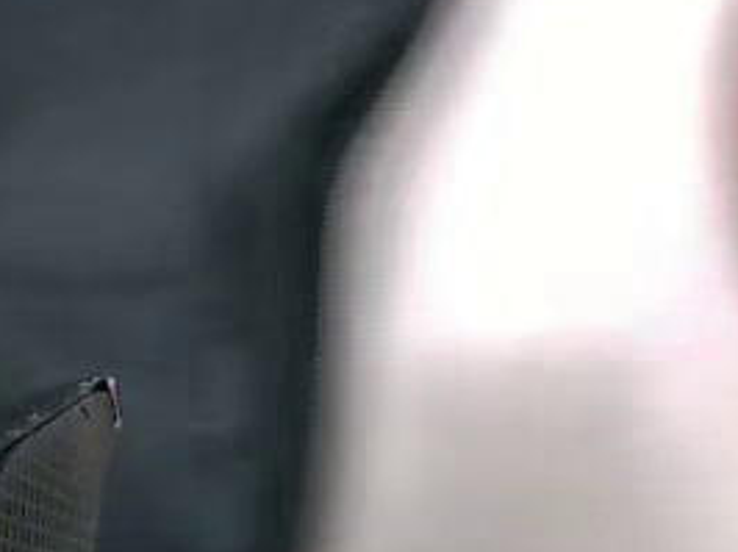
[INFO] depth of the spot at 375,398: 18.1 cm
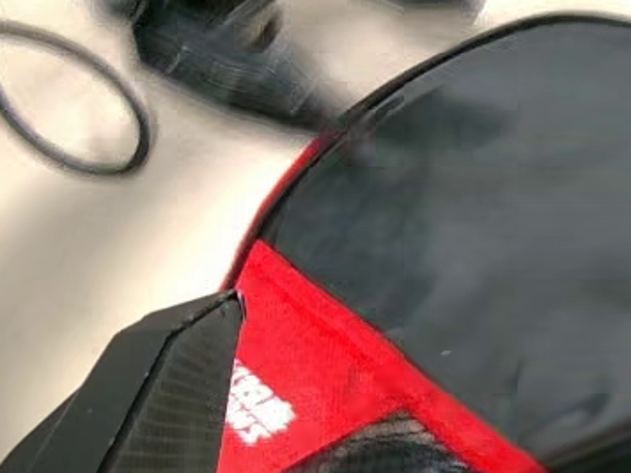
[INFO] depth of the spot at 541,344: 19.7 cm
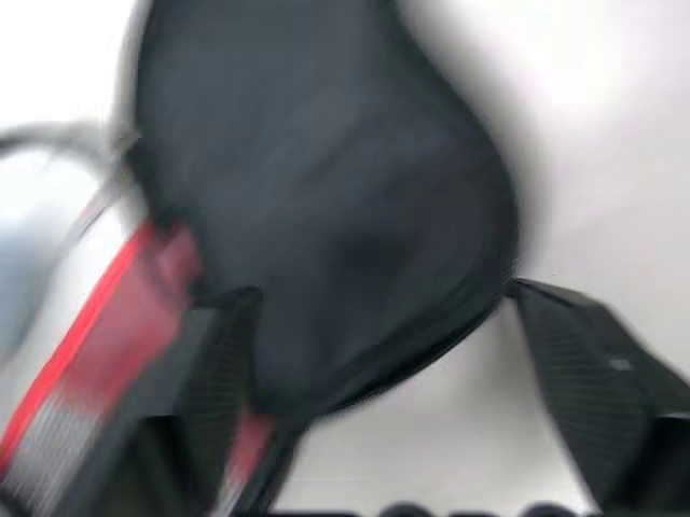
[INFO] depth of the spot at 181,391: 6.4 cm
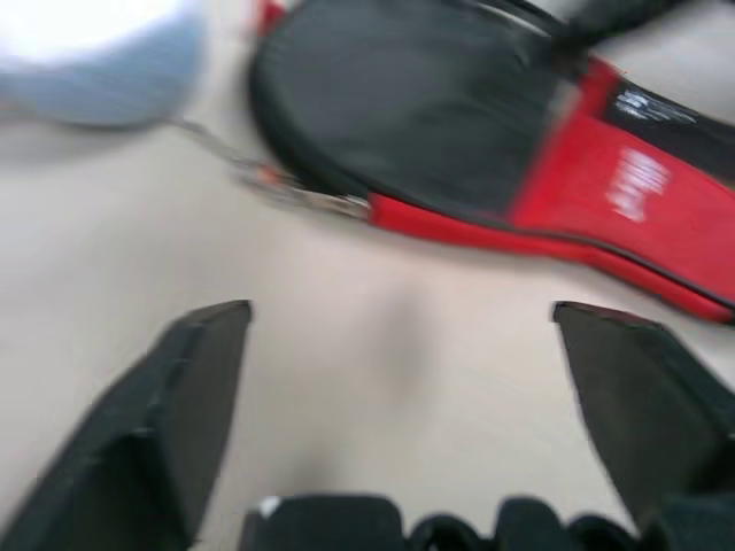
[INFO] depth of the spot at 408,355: 16.4 cm
